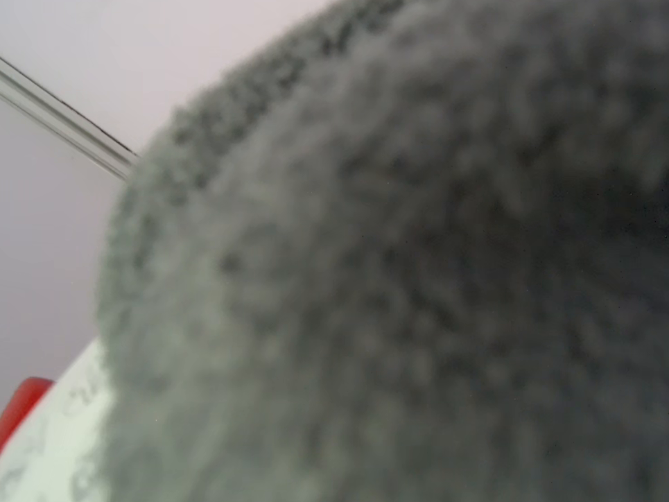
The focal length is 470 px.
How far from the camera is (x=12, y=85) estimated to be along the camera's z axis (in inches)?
22.93

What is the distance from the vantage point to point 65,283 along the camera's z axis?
24.82 inches

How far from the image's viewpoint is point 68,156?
63.2 cm

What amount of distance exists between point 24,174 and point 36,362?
8.40 inches

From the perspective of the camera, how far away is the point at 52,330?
621mm

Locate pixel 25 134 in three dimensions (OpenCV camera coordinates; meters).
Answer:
(-0.376, -0.136, 0.603)

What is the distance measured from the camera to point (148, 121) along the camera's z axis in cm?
56.9

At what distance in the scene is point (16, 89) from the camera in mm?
585

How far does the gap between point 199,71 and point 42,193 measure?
1.005 ft

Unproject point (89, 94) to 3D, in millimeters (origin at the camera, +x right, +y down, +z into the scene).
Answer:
(-285, -173, 569)

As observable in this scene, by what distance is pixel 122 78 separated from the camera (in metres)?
0.509

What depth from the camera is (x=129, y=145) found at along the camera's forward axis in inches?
25.83

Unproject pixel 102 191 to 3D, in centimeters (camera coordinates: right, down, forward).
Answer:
(-30.8, -7.7, 65.7)

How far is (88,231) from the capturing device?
647mm
